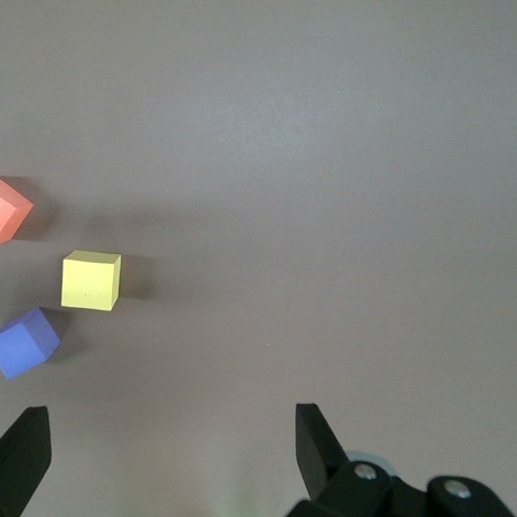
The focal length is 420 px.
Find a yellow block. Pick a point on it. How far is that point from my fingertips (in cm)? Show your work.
Where the fingertips would meet: pixel (173, 412), depth ≈ 16.4 cm
Yellow block: pixel (92, 274), depth ≈ 50.7 cm
Forward = object depth − fingertip depth = 50.7 − 16.4 = 34.3 cm
Right of the fingertips ≈ -12.1 cm
Down from the fingertips ≈ -4.3 cm
Distance = √(forward² + right² + down²) = √(34.3² + (-12.1)² + (-4.3)²) = 36.6 cm
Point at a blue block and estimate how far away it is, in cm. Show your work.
Position in the image: (24, 344)
Edge pixels: (9, 322), (36, 365)
Apparent size = √((36 − 9)² + (365 − 322)²) = 51 px
Physical size ≈ 6.6 cm
Distance = focal length × physical size / apparent size = 420 × 6.6 / 51 = 54.4 cm
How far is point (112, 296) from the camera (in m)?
0.520
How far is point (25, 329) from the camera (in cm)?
52.3
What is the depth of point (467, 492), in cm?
9.3
